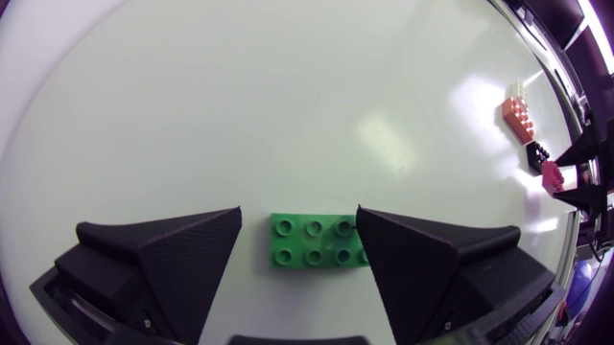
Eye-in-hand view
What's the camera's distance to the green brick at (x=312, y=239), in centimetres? Roughly 11.0 cm.
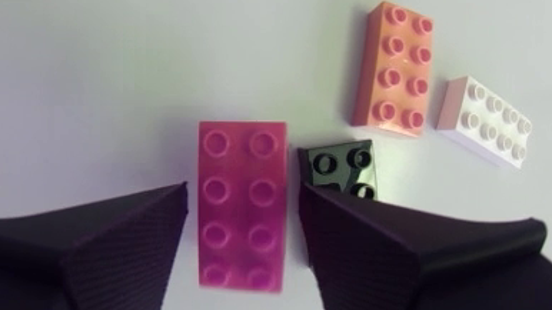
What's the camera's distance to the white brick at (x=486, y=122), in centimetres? Roughly 15.2 cm.
